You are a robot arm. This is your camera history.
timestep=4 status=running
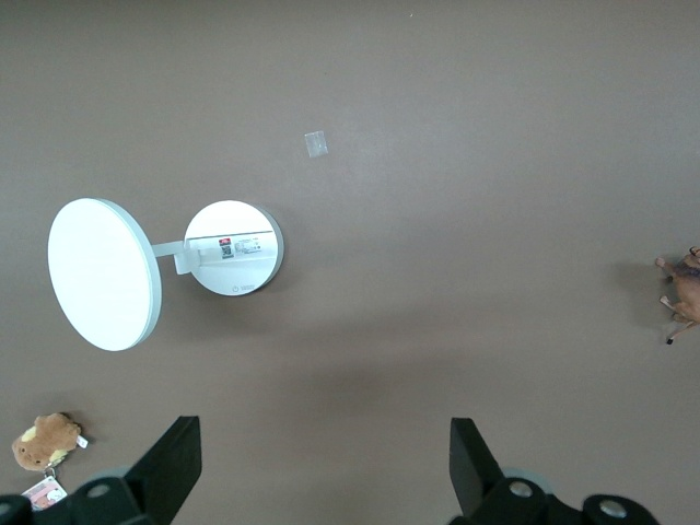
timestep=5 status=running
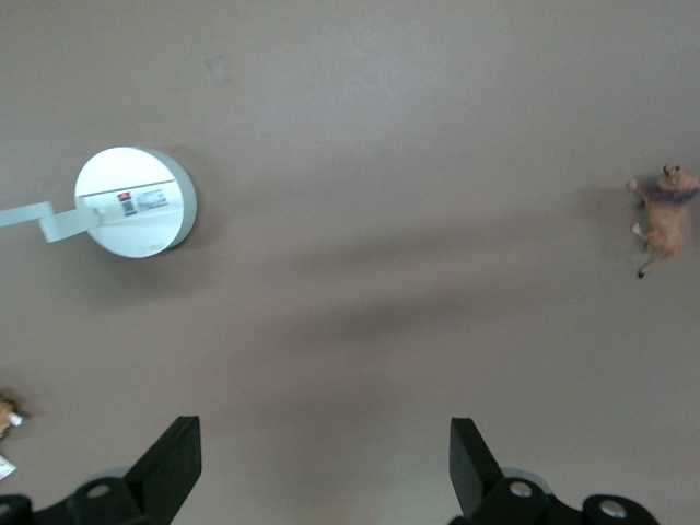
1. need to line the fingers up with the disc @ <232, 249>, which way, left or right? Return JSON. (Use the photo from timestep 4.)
{"estimate": "left"}
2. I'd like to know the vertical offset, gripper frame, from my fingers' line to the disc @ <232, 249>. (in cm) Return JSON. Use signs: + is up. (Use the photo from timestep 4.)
{"up_cm": 5.2}
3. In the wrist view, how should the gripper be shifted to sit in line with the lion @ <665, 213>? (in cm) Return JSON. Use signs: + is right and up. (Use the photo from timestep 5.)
{"right_cm": 32.6, "up_cm": 9.3}
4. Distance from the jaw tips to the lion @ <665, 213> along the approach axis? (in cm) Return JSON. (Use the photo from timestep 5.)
{"estimate_cm": 27.1}
